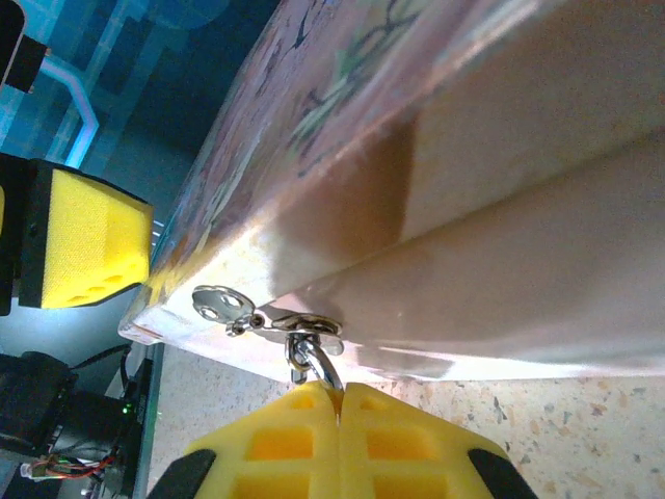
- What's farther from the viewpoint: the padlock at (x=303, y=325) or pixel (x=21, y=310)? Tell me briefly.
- Pixel (x=21, y=310) is further.
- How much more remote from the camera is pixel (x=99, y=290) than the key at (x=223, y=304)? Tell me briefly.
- Pixel (x=99, y=290) is farther by 6.4 centimeters.
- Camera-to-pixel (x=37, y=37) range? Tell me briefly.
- 55.1 centimeters or so.
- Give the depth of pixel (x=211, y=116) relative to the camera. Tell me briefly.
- Pixel (x=211, y=116) sits about 65.4 centimeters away.
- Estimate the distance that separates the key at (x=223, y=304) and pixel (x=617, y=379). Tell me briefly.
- Roughly 9.1 centimeters in a straight line.
